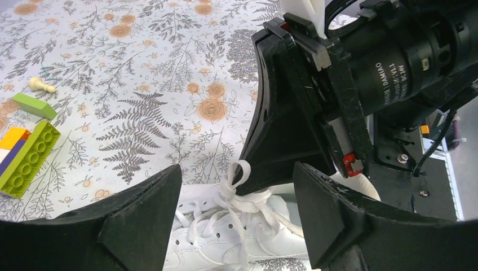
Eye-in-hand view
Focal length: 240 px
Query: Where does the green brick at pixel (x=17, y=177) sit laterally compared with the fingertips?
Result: 265 millimeters to the left
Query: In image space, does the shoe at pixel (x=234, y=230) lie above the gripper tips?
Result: no
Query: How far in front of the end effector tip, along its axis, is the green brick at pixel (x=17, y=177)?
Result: 67 millimeters
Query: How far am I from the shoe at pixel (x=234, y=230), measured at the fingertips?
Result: 82 millimeters
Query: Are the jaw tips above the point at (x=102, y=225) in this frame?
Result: yes
